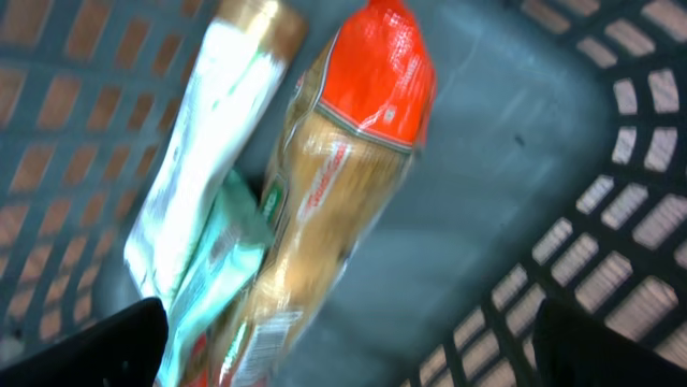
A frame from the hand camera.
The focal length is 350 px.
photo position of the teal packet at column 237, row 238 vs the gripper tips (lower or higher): higher
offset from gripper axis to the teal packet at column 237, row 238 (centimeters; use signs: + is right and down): (-6.2, 4.1)
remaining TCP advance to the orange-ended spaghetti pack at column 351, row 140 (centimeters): 10.3
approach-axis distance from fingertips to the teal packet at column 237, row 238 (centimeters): 10.1
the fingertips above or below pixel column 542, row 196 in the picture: below
